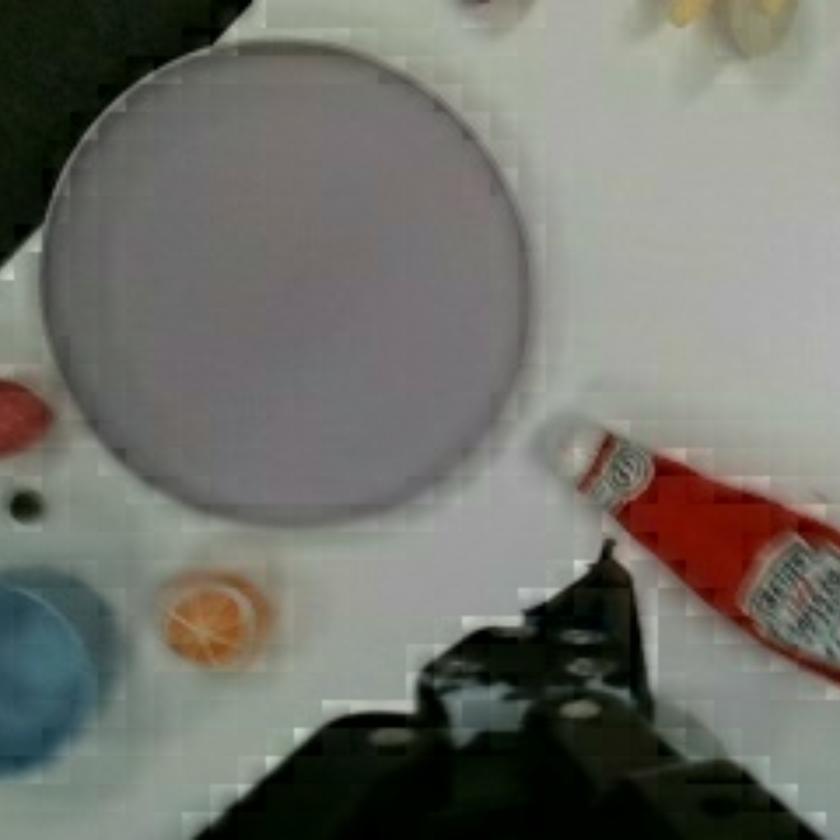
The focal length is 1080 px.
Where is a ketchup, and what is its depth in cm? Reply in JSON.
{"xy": [810, 589], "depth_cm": 52.6}
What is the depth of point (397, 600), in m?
0.559
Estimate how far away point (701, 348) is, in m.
0.569
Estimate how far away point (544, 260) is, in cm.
56.8
